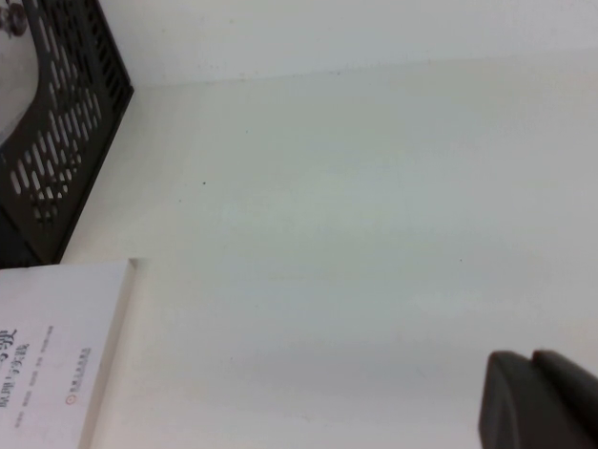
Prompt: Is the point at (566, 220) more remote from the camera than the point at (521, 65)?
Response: no

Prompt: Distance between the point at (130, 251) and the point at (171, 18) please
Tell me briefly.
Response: Close to 0.237 m.

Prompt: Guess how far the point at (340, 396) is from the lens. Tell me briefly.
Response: Somewhere near 0.338 m.

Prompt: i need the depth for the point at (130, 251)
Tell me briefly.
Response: Looks like 0.441 m.

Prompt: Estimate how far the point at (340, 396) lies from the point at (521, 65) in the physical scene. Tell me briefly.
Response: Looks like 0.367 m.

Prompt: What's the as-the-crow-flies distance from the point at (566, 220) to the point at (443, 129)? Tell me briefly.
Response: Close to 0.131 m.

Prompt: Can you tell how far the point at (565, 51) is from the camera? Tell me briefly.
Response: Maybe 0.545 m.

